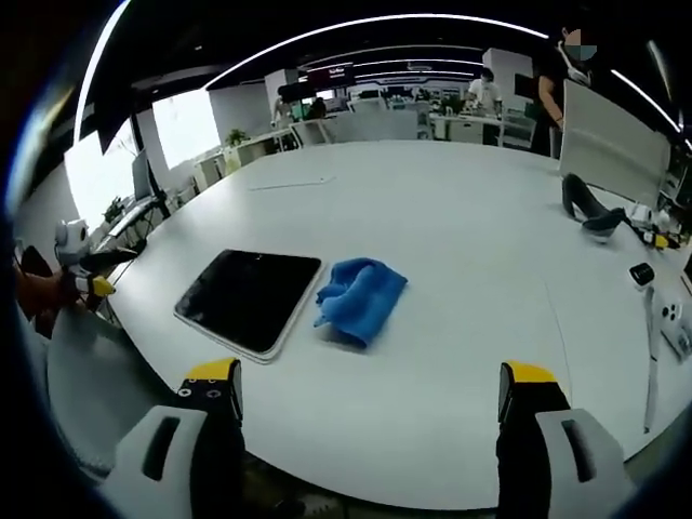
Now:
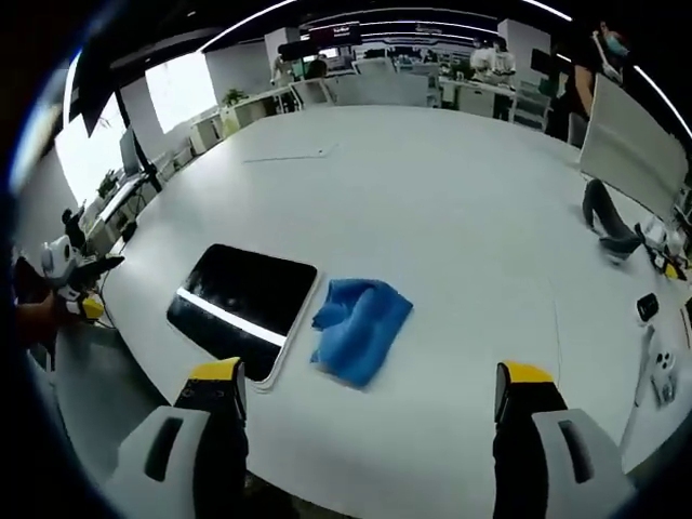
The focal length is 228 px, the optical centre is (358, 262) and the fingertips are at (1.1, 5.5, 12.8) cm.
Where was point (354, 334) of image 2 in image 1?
[354, 298]
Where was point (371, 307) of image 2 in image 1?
[370, 278]
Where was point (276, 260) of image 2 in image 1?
[282, 257]
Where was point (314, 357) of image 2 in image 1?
[317, 322]
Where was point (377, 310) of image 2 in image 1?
[375, 283]
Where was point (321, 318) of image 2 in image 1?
[324, 293]
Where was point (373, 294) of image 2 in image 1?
[371, 269]
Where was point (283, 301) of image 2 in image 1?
[288, 288]
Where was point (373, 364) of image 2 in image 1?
[373, 327]
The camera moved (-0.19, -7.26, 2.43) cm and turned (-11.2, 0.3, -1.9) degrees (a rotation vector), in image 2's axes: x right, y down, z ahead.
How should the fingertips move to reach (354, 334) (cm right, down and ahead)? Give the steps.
Same point in image 1: (354, 298)
Lens distortion: small
With the camera's turn undone = (354, 298) rotated by (11.2, -0.3, 1.9) degrees = (352, 253)
Shift in y = 253 - 334 = -81 px
Pixels from centre = 253 - 262 = -9 px
Depth = (focal length * move down - pixels from centre * move ahead) / shift = (228 * (-7.26) - (-9) * 2.43) / (-81) = (-1655.28 - (-21.87)) / (-81) = -1633.41 / (-81) = 20.2 cm
Right of the camera: about -0.4 cm
Down from the camera: about 6.7 cm
From the fingertips = (right, down, depth) - fingertips = (-0.4, 6.7, 20.2) - (1.1, 5.5, 12.8) = (-1.5, 1.2, 7.4) cm
Between the fingers? no
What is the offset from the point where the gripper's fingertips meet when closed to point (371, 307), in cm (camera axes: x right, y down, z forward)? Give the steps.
Same point in image 1: (370, 278)
Lens distortion: small
With the camera's turn undone = (370, 278) rotated by (11.2, -0.3, 1.9) degrees = (369, 234)
Shift in y = 234 - 307 = -73 px
Pixels from centre = 234 - 262 = -28 px
Depth = (focal length * move down - pixels from centre * move ahead) / shift = (228 * (-7.26) - (-28) * 2.43) / (-73) = (-1655.28 - (-68.04)) / (-73) = -1587.24 / (-73) = 21.7 cm
Right of the camera = (x - centre x) * depth / focal length = (371 - 358) * 21.7 / 228 = 1.2 cm
Down from the camera = (y - centre y) * depth / focal length = (307 - 262) * 21.7 / 228 = 4.3 cm
From the fingertips = (right, down, depth) - fingertips = (1.2, 4.3, 21.7) - (1.1, 5.5, 12.8) = (0.1, -1.2, 8.9) cm
Between the fingers? no
